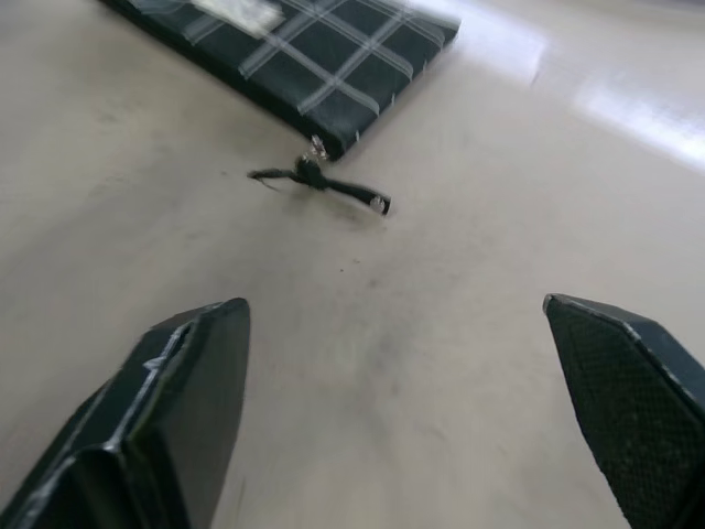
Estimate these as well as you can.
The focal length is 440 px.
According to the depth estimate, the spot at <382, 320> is 168 mm from the camera.
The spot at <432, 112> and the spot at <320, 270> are 110 mm apart.
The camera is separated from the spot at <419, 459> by 143 mm.
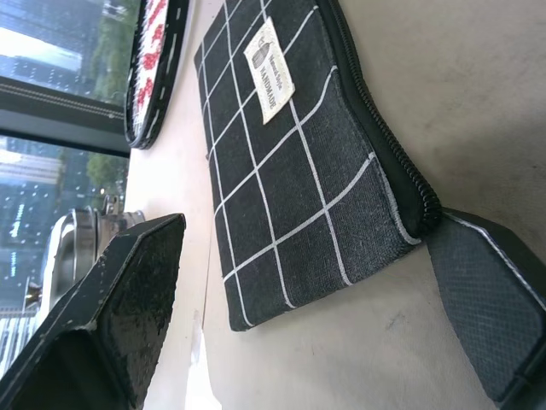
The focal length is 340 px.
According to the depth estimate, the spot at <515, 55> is 85 mm from the camera.
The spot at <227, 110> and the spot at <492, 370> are 176 mm apart.
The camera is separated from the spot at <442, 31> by 102 mm.
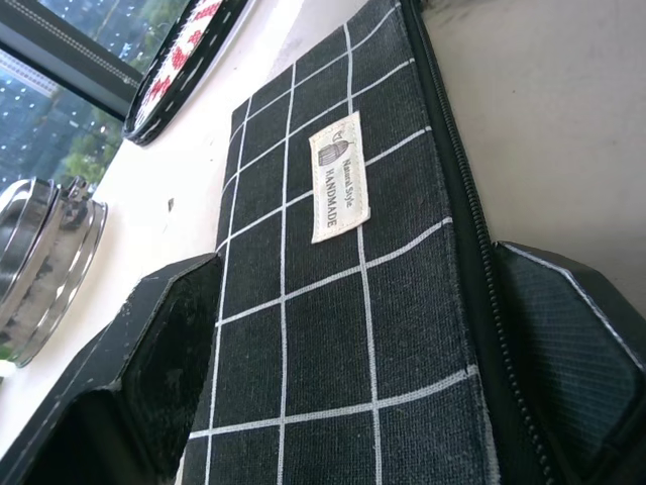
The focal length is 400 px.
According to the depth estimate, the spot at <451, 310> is 89 mm from the camera.
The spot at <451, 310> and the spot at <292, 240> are 71 mm apart.
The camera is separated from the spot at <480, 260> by 94 mm.
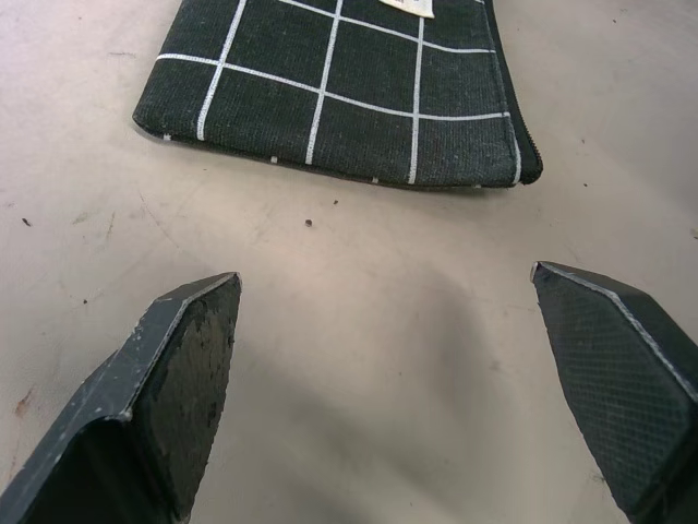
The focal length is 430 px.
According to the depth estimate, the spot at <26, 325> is 101 mm from the camera.
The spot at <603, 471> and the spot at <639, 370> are 21 mm apart.
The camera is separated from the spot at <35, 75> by 132 mm.
